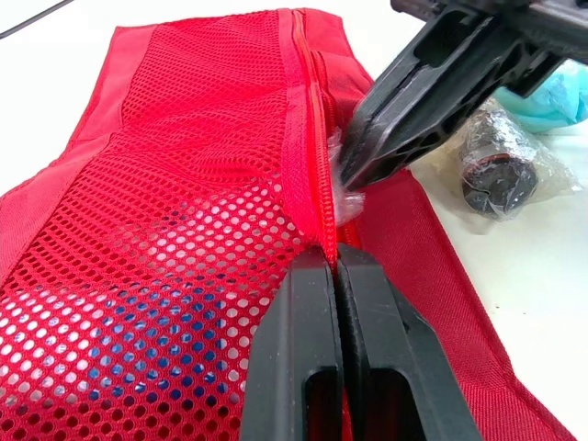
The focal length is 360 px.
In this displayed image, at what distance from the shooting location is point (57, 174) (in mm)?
163

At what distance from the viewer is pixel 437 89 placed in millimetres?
111

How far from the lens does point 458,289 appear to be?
0.127 m

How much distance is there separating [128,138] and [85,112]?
51mm

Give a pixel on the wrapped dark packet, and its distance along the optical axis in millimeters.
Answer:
(495, 166), 140 millimeters

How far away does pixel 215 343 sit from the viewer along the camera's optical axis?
0.099 metres

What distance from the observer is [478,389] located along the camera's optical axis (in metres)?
0.108

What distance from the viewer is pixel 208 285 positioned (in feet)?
0.361

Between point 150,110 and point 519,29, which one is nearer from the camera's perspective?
point 519,29

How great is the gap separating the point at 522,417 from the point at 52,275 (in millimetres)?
151

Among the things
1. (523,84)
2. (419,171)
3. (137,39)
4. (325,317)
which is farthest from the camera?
(137,39)

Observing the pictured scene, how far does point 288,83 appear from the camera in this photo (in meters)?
0.178

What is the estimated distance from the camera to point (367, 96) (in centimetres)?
12.5

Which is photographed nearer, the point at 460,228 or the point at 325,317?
the point at 325,317

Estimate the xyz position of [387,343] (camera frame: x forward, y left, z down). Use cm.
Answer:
(6.0, -1.5, 2.0)

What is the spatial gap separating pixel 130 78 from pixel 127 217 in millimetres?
117

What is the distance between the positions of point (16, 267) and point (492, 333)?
6.50 inches

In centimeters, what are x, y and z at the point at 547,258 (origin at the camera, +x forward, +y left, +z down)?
(13.4, -9.5, 1.3)

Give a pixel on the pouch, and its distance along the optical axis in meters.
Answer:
[202,110], 0.180 meters
